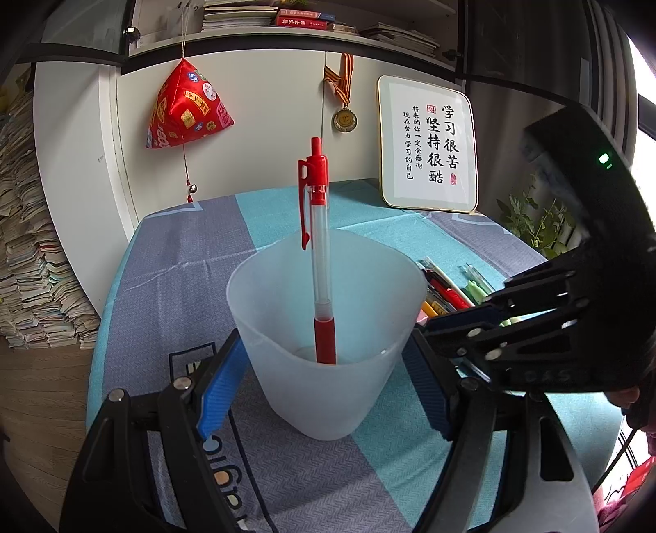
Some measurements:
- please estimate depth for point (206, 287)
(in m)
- 0.21 m
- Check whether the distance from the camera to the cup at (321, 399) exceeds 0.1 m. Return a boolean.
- false
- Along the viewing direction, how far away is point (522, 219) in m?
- 0.47 m
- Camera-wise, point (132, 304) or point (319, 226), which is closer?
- point (319, 226)
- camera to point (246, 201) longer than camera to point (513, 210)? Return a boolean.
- false
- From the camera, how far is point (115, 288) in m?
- 0.20 m
